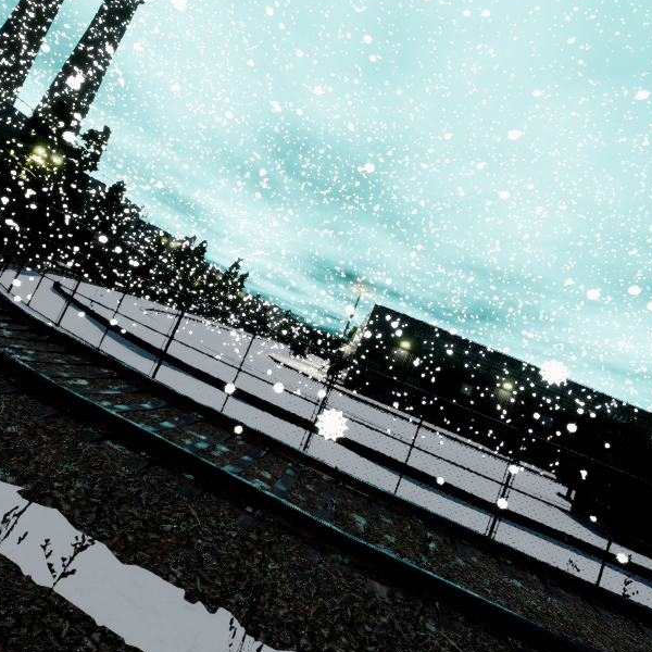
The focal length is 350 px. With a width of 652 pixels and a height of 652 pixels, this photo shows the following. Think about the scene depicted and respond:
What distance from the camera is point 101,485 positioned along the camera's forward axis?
338 centimetres

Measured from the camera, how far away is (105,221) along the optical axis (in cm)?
5073

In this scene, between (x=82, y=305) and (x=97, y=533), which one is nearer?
(x=97, y=533)

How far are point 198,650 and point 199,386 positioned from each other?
7.76 meters

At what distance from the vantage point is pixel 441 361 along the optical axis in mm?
30374

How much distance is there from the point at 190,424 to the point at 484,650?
4734 millimetres

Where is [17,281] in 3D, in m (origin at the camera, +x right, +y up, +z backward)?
(-8.15, 1.16, -9.39)

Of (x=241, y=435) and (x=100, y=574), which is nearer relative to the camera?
(x=100, y=574)

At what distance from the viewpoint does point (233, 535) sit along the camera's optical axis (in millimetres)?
3344

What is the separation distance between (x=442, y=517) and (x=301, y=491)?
2.35 meters

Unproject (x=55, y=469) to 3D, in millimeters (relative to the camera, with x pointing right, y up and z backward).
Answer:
(-2538, -1359, -3364)

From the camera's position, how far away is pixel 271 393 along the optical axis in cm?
1185

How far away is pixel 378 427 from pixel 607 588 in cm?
842

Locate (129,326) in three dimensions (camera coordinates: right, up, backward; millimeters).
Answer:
(-7946, -36, -14317)

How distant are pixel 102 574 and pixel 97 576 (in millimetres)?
38

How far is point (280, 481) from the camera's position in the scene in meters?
5.00

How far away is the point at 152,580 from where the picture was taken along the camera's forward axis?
261 centimetres

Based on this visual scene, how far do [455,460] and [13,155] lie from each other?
4368cm

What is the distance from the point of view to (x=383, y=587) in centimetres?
337

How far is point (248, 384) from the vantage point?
1196cm

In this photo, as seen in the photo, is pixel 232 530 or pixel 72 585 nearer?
pixel 72 585

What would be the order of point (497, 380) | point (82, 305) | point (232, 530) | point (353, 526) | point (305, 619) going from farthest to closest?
1. point (497, 380)
2. point (82, 305)
3. point (353, 526)
4. point (232, 530)
5. point (305, 619)

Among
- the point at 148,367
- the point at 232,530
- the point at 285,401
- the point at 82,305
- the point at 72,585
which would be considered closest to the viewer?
the point at 72,585
